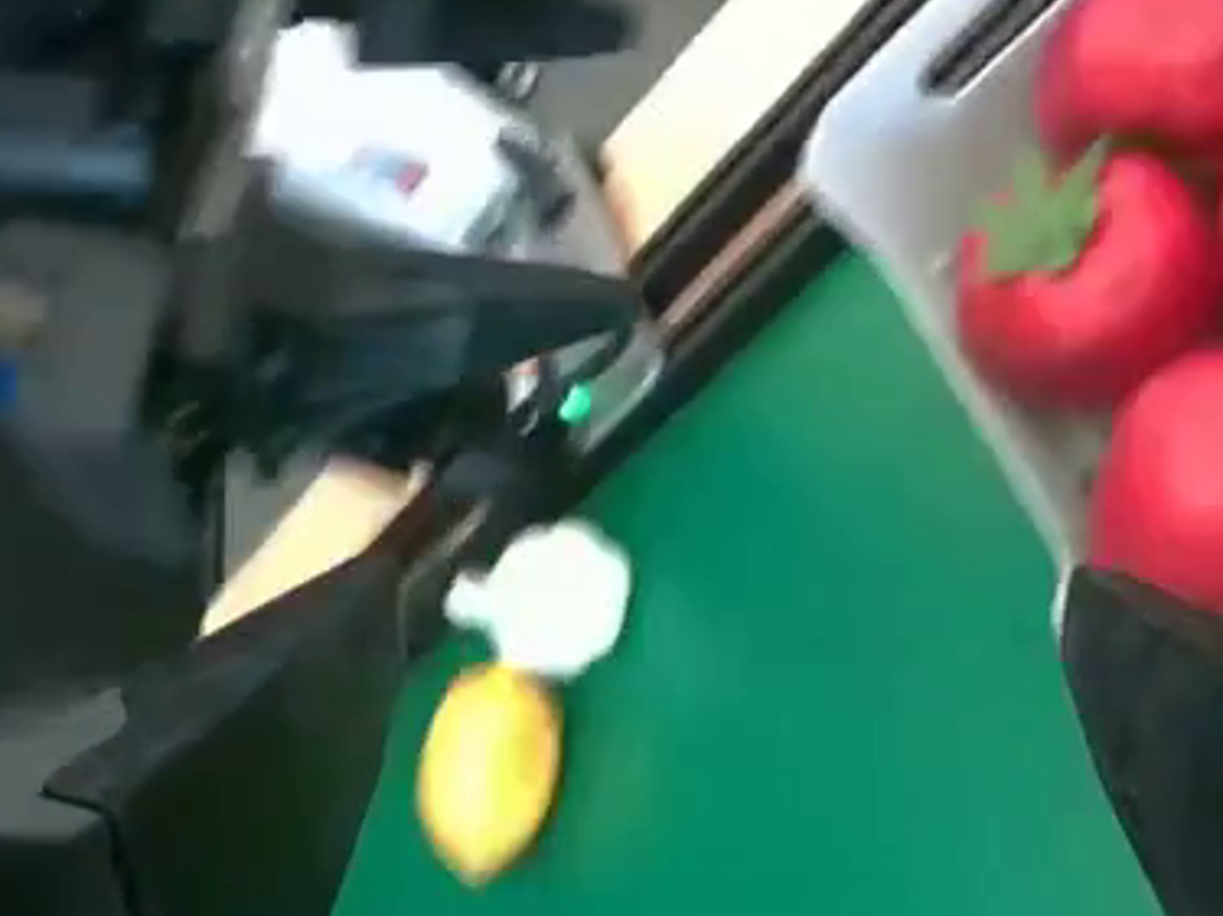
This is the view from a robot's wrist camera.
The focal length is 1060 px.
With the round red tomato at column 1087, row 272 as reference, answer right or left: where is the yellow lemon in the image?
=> Left
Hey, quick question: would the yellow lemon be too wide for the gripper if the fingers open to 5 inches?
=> Nope
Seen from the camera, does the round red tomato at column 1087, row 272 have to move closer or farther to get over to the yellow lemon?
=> Farther
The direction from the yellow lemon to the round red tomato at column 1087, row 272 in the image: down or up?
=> Up
